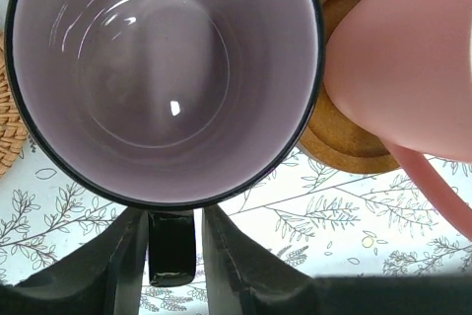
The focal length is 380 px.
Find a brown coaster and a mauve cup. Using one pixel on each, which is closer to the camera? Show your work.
Brown coaster: at (332, 138), depth ≈ 20.5 cm
Mauve cup: at (164, 44), depth ≈ 16.1 cm
Comparison: 16.1 < 20.5
Closer: mauve cup
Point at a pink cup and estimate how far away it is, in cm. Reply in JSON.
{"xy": [411, 69], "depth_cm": 12.1}
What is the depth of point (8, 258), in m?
0.200
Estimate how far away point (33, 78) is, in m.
0.105
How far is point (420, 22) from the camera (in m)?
0.116
